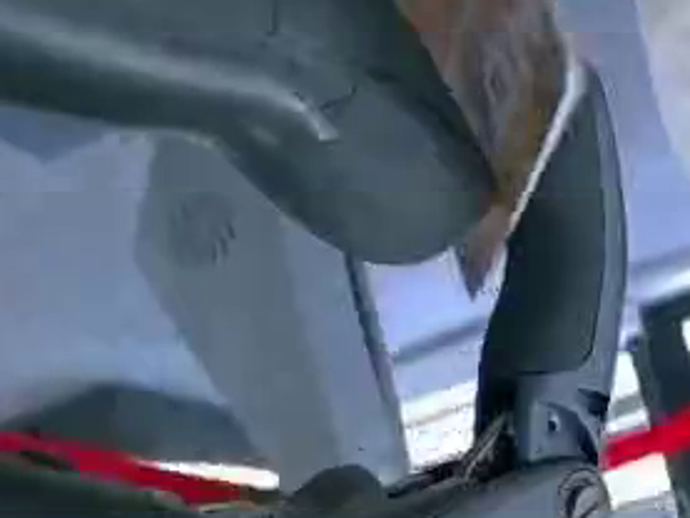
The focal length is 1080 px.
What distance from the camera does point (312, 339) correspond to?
49.28 inches

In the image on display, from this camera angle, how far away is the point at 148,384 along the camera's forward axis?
3307 millimetres

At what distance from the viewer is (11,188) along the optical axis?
2.168 metres

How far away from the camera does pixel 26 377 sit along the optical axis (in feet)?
10.068

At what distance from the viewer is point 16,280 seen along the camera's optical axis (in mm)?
2533

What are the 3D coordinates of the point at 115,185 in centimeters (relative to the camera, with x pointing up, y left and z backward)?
(14.5, 44.6, -224.0)

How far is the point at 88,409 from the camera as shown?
3297 millimetres

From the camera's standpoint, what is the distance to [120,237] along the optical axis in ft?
8.000

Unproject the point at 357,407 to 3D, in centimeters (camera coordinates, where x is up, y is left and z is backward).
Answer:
(-17.9, -1.9, -130.5)

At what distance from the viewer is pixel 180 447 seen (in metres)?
3.376

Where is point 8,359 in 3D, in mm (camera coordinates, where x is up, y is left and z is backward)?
(-264, 856, -2934)

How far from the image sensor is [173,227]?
1.362 metres
